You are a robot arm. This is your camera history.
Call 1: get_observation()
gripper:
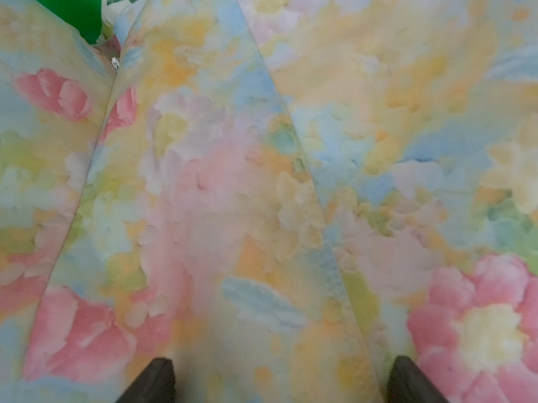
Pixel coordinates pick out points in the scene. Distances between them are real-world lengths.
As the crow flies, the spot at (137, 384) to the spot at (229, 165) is 2.8 inches.
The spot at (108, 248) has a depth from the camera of 4.9 inches.
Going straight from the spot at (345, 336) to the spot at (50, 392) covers 3.5 inches.
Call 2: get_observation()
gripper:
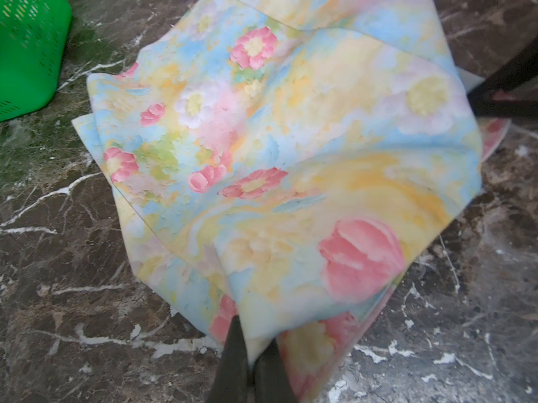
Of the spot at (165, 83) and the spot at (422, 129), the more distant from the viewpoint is the spot at (165, 83).
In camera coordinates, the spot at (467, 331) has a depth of 6.3 inches.
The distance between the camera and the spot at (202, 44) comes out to 9.9 inches.
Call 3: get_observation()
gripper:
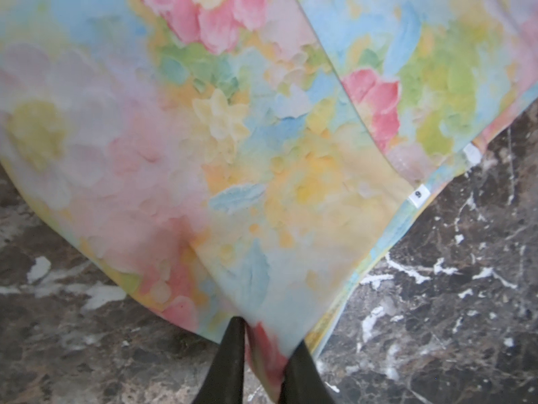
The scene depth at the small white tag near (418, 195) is 4.5 inches.
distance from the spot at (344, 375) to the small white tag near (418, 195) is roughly 3.8 inches
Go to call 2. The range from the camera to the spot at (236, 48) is 9.2 inches.
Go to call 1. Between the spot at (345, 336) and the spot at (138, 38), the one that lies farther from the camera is the spot at (138, 38).
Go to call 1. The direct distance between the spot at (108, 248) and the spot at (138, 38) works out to 4.6 inches.
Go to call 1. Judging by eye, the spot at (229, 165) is 4.7 inches from the camera.
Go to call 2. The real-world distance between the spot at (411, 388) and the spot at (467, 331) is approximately 2.0 inches.
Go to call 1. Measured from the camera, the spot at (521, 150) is 3.9 inches away.
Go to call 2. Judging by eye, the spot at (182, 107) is 8.9 inches from the camera.
